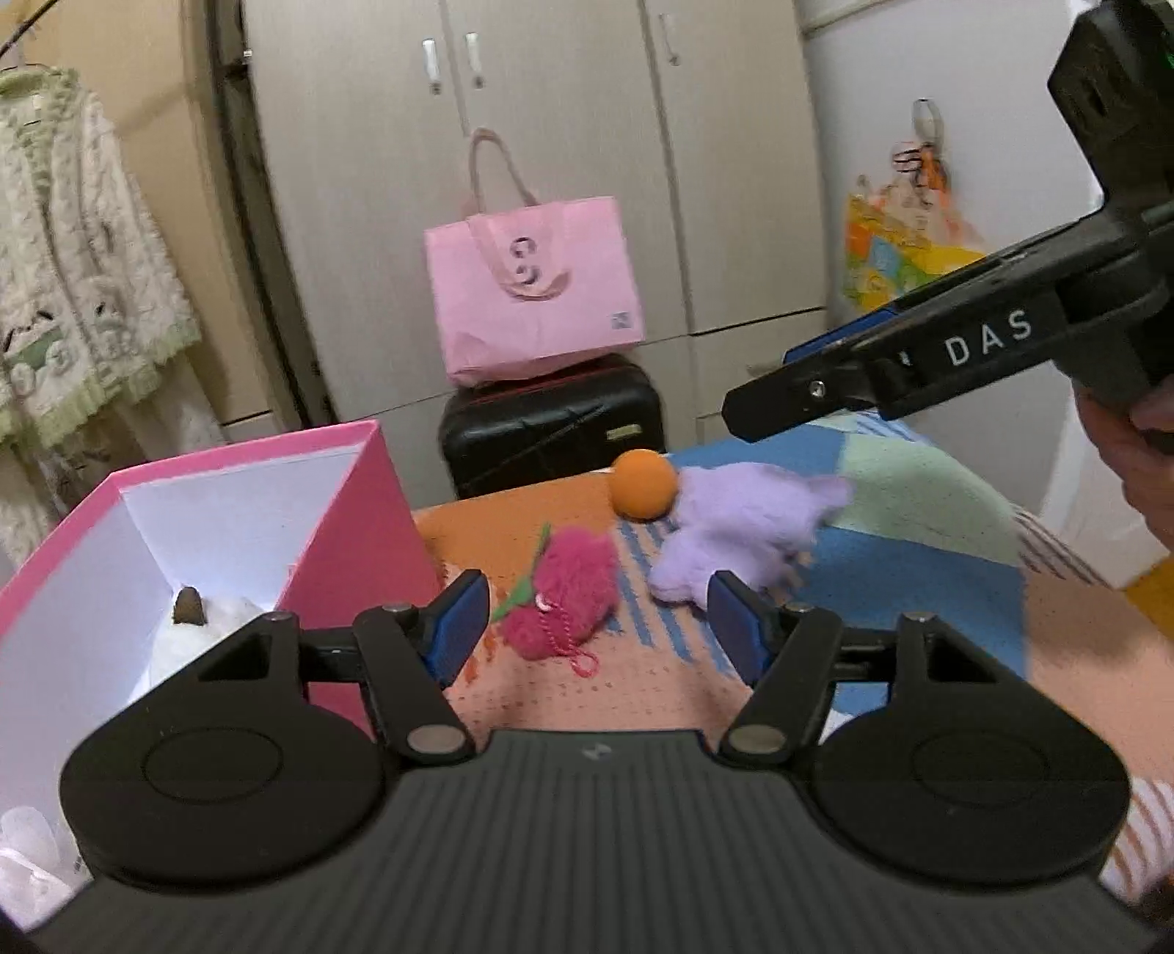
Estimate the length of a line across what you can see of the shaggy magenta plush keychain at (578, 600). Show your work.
True size ≈ 4.3 cm
Edges: (518, 582), (611, 611)
Size in pixels = √((611 − 518)² + (611 − 582)²) = 97 px
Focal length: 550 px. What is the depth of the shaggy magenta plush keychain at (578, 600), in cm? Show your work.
Depth = focal length × true size / size in pixels = 550 × 4.3 / 97 = 24.4 cm
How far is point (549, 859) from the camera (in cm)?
4.3
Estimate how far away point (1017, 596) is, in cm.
21.1
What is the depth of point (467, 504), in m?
0.365
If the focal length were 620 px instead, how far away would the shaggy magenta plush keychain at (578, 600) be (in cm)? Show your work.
Depth = focal length × true size / size in pixels = 620 × 4.3 / 97 = 27.5 cm
